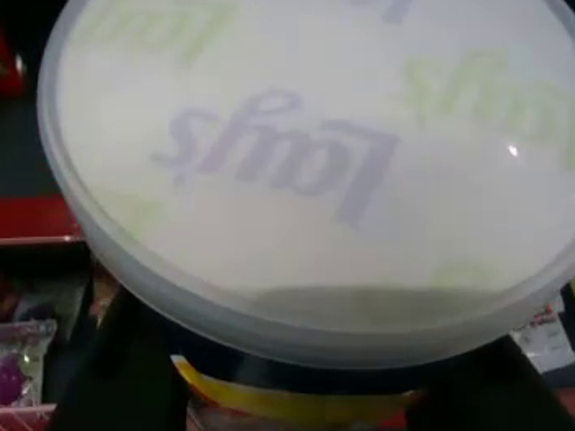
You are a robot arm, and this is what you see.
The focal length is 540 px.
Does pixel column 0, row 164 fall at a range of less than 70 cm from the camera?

Yes

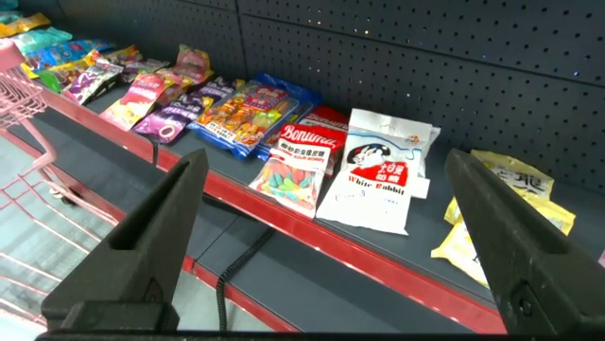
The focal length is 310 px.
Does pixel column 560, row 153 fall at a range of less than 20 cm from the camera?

No

